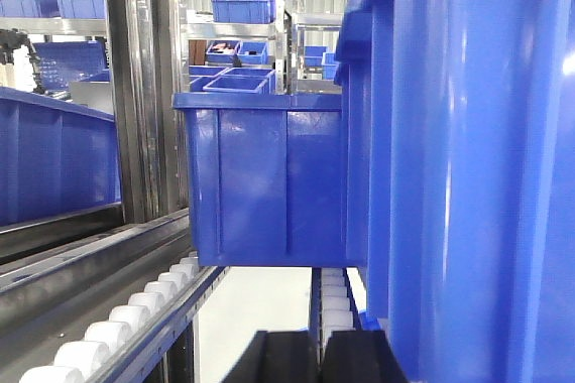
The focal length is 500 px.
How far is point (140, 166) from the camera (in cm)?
83.8
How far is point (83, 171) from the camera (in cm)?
82.9
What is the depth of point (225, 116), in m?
0.50
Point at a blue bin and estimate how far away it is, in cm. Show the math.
Location: (267, 168)
Endpoints: (257, 95), (269, 265)
Span in pixels = √((269 − 257)² + (265 − 95)²) = 170 px
Real span ≈ 17.9 cm
Distance = focal length × real span ÷ span in pixels = 500 × 17.9 ÷ 170 = 52.6 cm
